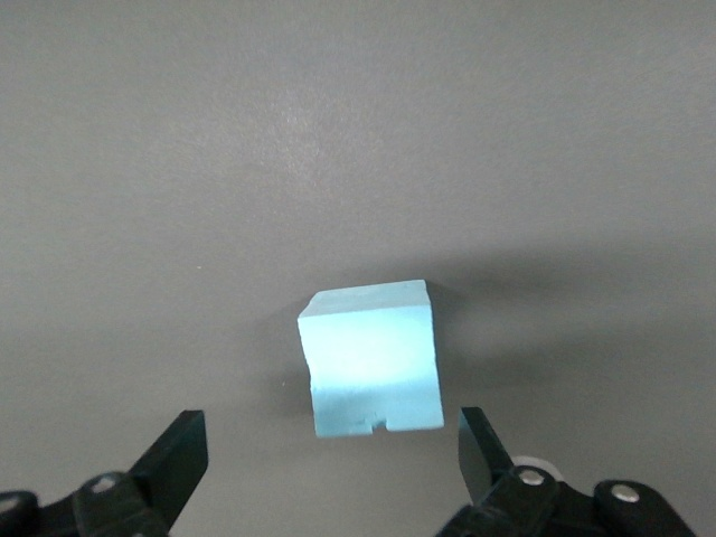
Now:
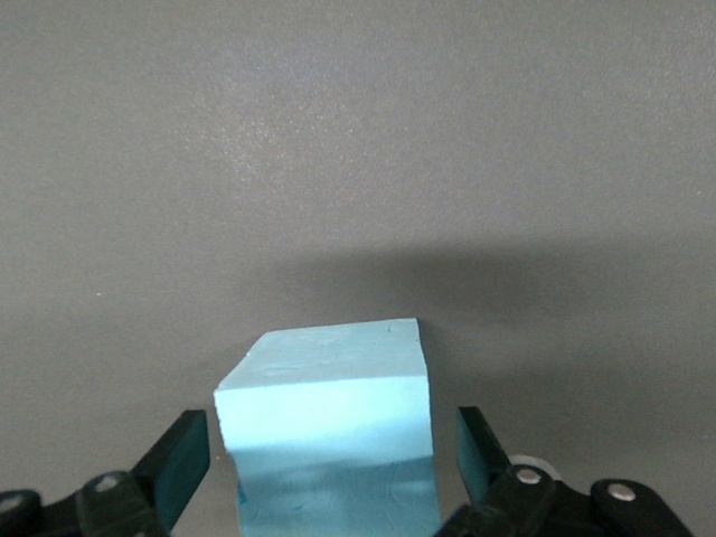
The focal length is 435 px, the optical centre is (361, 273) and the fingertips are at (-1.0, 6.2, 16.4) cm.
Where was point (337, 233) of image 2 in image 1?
[367, 220]
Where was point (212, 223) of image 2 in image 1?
[279, 215]
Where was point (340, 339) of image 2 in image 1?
[372, 292]
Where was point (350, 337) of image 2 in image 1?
[379, 291]
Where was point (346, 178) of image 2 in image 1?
[373, 182]
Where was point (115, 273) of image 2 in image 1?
[211, 252]
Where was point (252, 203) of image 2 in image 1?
[307, 200]
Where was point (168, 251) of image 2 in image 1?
[248, 235]
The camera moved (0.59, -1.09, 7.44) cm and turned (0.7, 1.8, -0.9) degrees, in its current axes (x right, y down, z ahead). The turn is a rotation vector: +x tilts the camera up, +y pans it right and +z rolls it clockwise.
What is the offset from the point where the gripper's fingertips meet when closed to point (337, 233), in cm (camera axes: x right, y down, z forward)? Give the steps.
In image 1: (367, 220)
Lens distortion: small
With the camera's turn undone = (367, 220) rotated by (-0.7, -1.8, 0.9) degrees = (354, 225)
Disparity in x = 354 - 337 = 17 px
Pixels from centre = 354 - 361 = -7 px
Depth = (focal length × move right - pixels from centre × move ahead) / disparity = (435 × 0.59 - (-7) × 7.44) / 17 = (256.65 - (-52.08)) / 17 = 308.73 / 17 = 18.2 cm
Right of the camera = (x - centre x) × depth / focal length = (337 - 361) × 18.2 / 435 = -1.0 cm
Down from the camera = (y - centre y) × depth / focal length = (233 - 273) × 18.2 / 435 = -1.7 cm
Offset = (right, down, depth) - fingertips = (-1.0, -1.7, 18.2) - (-1.0, 6.2, 16.4) = (0.0, -7.9, 1.8) cm
Would the fingertips close on that exact spot? no
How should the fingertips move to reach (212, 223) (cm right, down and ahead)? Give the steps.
In image 1: (279, 215)
Lens distortion: small
With the camera's turn undone = (279, 215) rotated by (-0.7, -1.8, 0.9) degrees = (266, 219)
Disparity in x = 266 - 212 = 54 px
Pixels from centre = 266 - 361 = -95 px
Depth = (focal length × move right - pixels from centre × move ahead) / disparity = (435 × 0.59 - (-95) × 7.44) / 54 = (256.65 - (-706.8)) / 54 = 963.45 / 54 = 17.8 cm
Right of the camera = (x - centre x) × depth / focal length = (212 - 361) × 17.8 / 435 = -6.1 cm
Down from the camera = (y - centre y) × depth / focal length = (223 - 273) × 17.8 / 435 = -2.0 cm
Offset = (right, down, depth) - fingertips = (-6.1, -2.0, 17.8) - (-1.0, 6.2, 16.4) = (-5.1, -8.2, 1.4) cm
Would the fingertips close on that exact spot? no
